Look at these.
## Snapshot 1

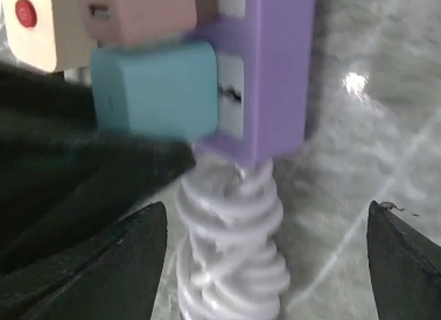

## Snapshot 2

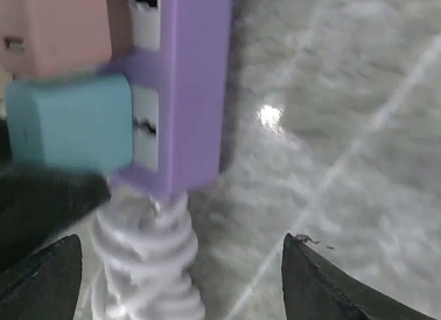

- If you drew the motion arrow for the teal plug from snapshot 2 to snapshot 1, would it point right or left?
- Right
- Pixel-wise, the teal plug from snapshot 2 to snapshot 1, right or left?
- Right
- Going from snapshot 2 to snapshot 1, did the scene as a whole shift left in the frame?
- No
